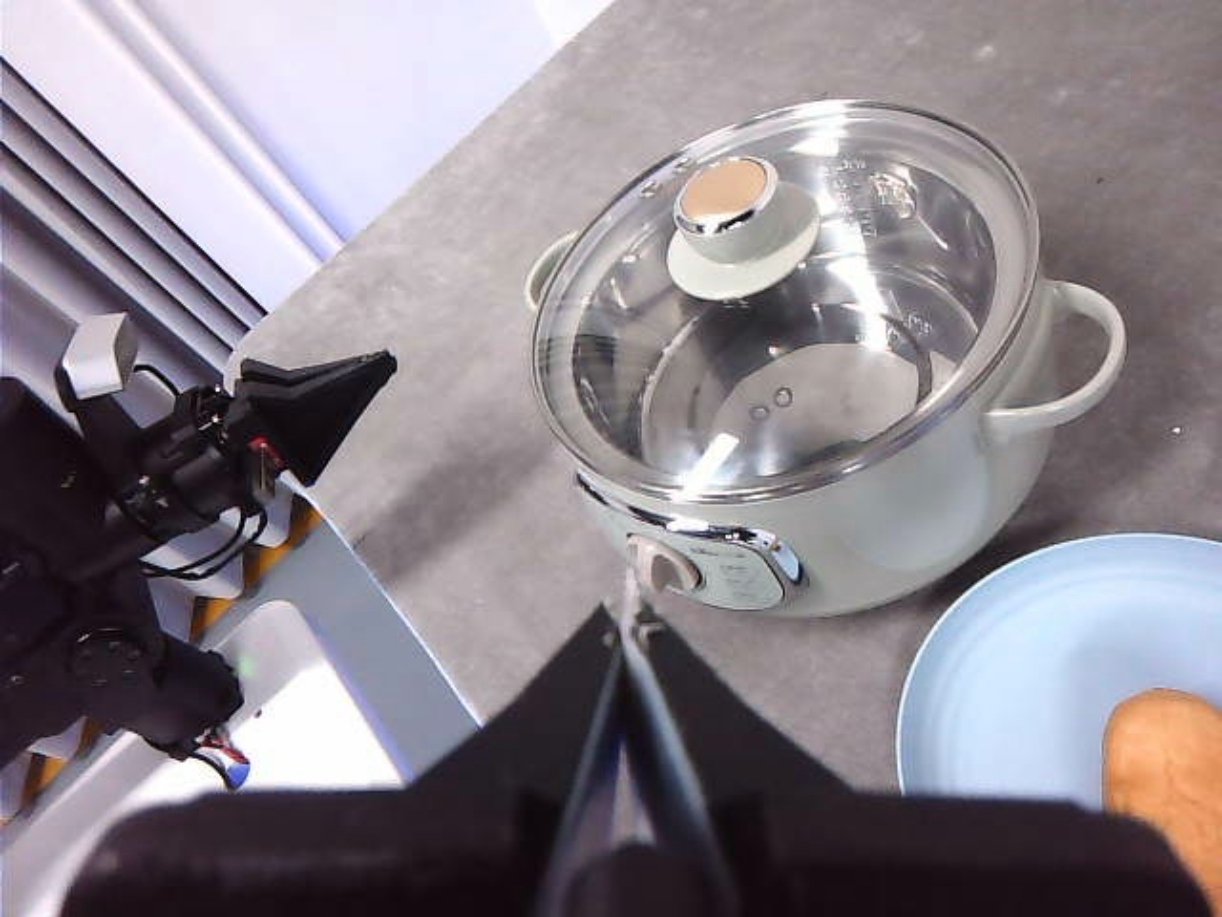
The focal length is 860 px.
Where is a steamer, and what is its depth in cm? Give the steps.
Pixel: (917, 497)
Opposite edges: (599, 511), (1035, 204)
Span in the image = √((1035 - 599)² + (511 - 204)²) = 533 px
True span ≈ 22.8 cm
Distance = focal length · true span / span in the image = 860 · 22.8 / 533 = 36.8 cm
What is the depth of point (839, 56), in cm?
69.6
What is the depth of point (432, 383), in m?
0.67
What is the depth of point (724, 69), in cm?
74.8
